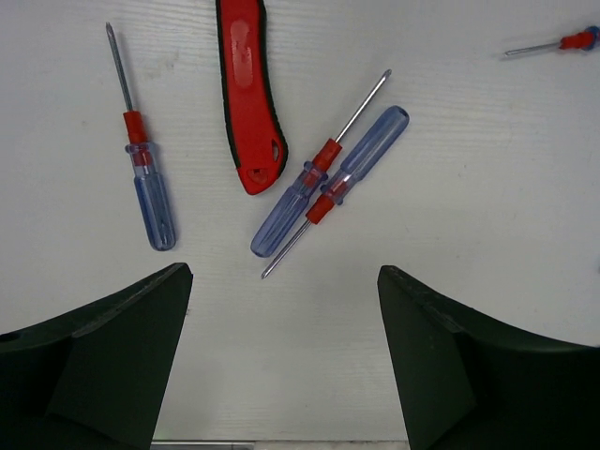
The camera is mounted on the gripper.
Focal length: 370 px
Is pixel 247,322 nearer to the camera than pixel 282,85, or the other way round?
Should be pixel 282,85.
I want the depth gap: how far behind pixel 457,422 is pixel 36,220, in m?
About 0.201 m further away.
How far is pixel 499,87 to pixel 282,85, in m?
About 0.158 m, straight-line.
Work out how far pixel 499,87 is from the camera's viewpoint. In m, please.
0.264 m, roughly.
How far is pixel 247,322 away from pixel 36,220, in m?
approx 0.183 m
